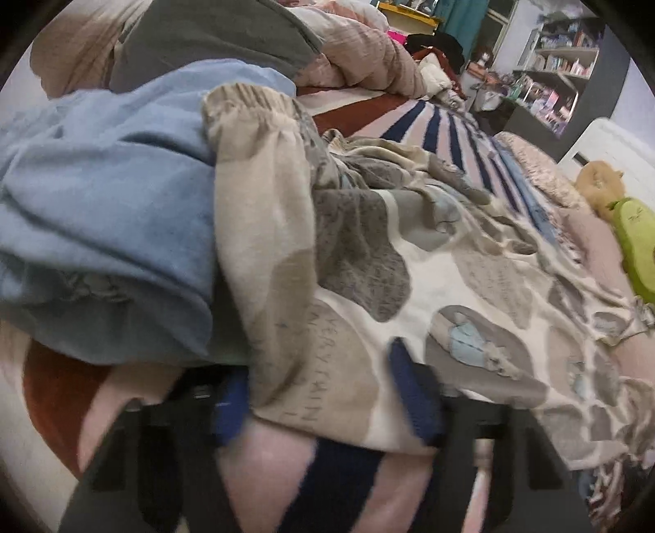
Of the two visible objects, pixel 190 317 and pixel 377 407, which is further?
pixel 377 407

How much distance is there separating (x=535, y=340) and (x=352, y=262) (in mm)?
193

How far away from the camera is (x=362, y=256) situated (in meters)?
0.159

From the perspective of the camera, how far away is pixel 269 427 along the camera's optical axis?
95mm

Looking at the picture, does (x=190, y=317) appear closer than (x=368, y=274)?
Yes

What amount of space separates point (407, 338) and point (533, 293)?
7.19 inches

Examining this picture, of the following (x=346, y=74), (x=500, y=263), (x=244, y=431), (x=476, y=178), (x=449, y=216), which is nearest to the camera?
(x=244, y=431)

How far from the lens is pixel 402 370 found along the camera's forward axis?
9.9cm

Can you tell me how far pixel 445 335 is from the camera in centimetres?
14.9

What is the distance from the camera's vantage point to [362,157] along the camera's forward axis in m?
0.239

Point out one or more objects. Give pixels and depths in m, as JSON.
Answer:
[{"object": "pants", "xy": [430, 263], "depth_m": 0.188}, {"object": "bed", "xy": [414, 127], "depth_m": 0.484}]

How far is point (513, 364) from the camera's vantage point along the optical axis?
0.484 feet

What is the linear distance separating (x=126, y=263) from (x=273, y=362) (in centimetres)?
6.0

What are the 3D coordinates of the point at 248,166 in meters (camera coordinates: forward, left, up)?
(0.072, 0.024, 0.035)

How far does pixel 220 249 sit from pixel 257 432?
0.080m

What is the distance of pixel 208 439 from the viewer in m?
0.053

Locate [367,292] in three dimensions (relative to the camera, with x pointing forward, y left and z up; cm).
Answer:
(15.3, -2.5, -1.0)

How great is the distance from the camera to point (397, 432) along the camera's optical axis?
103 mm
